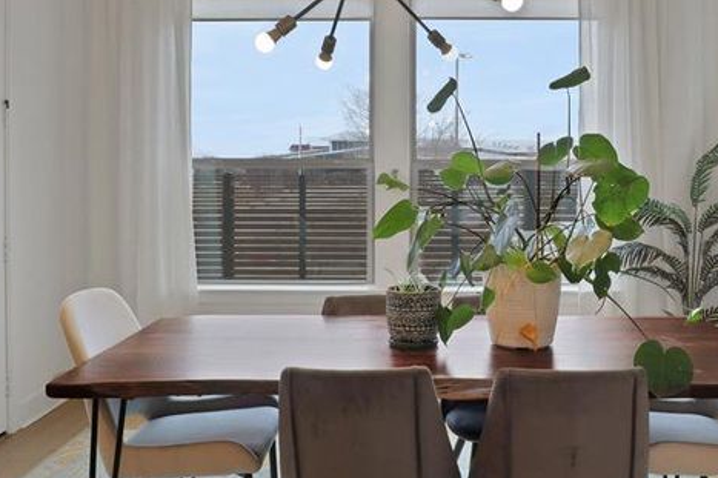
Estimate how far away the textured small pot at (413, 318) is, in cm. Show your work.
Endpoints: (410, 286), (410, 351)
Physical size ~ 17.8 cm
Apparent size = 351 - 286 = 65 px
Focal length ~ 720 px
Distance = focal length * physical size / apparent size = 720 * 17.8 / 65 = 197.2 cm
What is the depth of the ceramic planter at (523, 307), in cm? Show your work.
Endpoints: (522, 269), (522, 349)
Physical size ~ 21.8 cm
Apparent size = 349 - 269 = 80 px
Distance = focal length * physical size / apparent size = 720 * 21.8 / 80 = 196.2 cm
